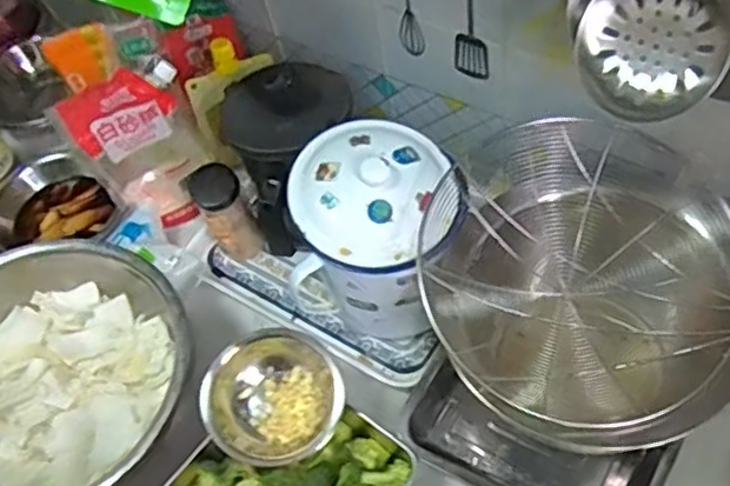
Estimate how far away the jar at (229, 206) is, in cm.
83.2
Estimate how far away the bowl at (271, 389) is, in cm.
71.2
